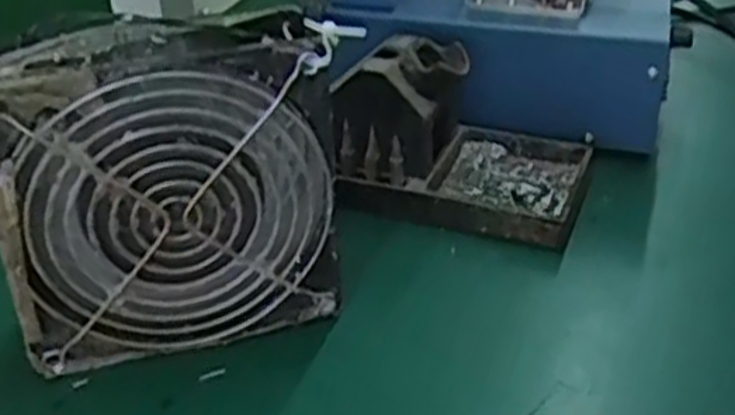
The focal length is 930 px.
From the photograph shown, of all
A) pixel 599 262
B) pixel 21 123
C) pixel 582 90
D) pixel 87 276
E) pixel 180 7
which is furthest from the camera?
pixel 180 7

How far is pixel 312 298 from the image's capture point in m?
0.38

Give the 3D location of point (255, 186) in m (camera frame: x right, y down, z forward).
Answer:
(-0.041, -0.008, 0.340)

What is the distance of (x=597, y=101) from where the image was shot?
1.566 feet

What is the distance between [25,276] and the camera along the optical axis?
33.1 cm

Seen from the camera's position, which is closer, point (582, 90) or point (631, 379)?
point (631, 379)

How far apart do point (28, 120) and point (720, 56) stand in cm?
45.6

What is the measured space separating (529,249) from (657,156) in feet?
0.37

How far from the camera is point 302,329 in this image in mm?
374

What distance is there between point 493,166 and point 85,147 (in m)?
0.23

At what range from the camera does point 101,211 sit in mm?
328

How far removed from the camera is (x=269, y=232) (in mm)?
351

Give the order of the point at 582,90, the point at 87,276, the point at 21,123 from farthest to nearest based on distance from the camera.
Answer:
the point at 582,90
the point at 87,276
the point at 21,123

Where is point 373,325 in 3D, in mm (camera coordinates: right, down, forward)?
(2, 47, 374)

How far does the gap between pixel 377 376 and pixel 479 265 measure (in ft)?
0.26

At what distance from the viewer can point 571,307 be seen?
1.291ft

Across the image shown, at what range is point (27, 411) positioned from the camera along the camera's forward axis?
34.4 cm

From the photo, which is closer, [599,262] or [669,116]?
[599,262]

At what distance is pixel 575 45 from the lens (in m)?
0.46

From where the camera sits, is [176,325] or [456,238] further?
[456,238]

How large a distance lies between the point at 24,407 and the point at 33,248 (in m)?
0.06

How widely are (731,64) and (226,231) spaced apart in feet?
1.27

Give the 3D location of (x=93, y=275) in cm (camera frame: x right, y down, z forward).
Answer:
(-9.8, 2.4, 33.9)
